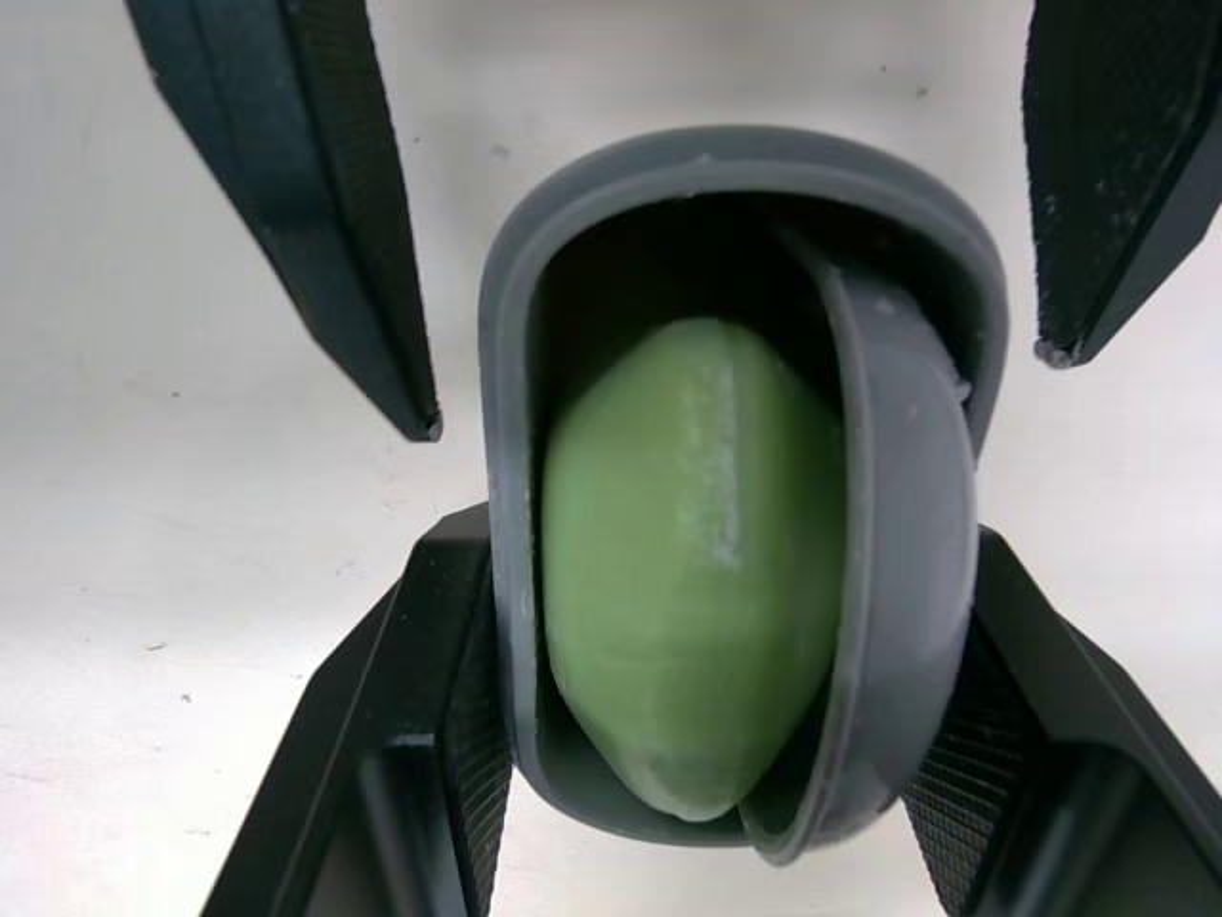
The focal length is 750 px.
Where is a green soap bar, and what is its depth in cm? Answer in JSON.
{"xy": [694, 472], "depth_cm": 5.6}
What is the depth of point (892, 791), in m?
0.062
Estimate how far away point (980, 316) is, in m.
0.074
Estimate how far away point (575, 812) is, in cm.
7.2
